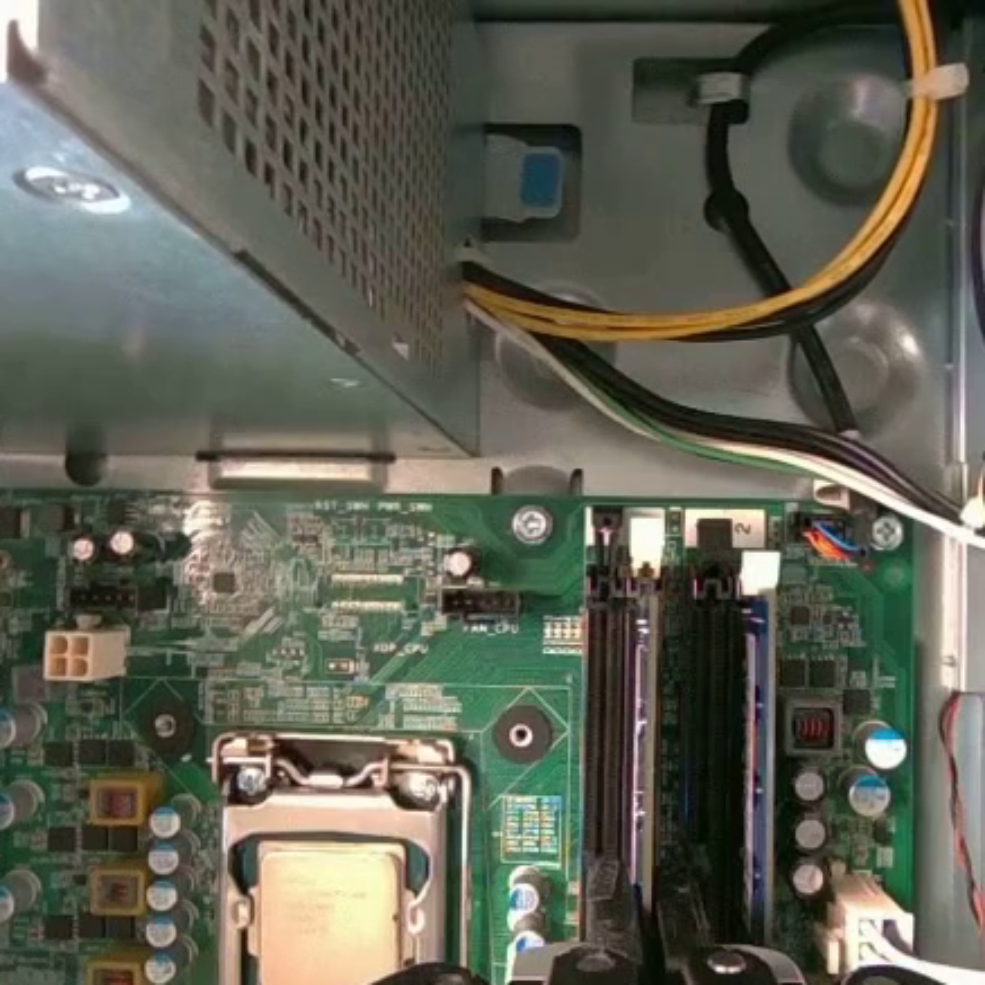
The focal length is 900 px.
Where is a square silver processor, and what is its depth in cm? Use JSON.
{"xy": [327, 913], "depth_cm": 17.9}
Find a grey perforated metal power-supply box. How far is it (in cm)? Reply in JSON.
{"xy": [206, 226], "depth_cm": 6.7}
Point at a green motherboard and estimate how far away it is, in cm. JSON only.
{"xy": [318, 632], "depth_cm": 18.6}
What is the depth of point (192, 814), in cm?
18.4
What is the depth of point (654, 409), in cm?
18.0
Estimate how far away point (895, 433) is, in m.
0.194
